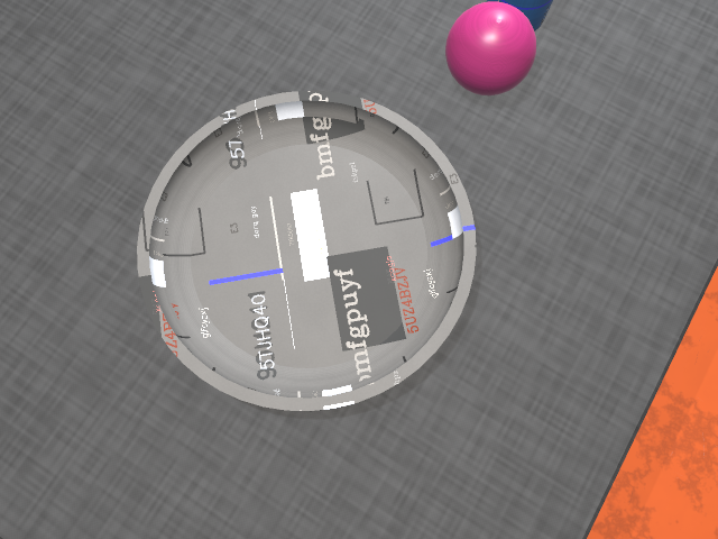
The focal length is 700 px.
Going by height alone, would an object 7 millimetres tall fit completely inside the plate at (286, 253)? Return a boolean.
true

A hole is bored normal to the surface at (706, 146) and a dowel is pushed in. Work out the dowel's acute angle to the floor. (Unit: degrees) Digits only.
90

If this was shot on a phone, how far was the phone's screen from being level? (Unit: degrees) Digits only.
17

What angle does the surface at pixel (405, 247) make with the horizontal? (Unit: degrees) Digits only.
0

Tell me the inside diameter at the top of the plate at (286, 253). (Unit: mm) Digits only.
129

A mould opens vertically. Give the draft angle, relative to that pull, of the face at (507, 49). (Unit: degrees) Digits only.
53

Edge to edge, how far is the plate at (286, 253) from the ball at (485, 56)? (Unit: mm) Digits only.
30

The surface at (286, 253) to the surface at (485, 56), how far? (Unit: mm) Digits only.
118

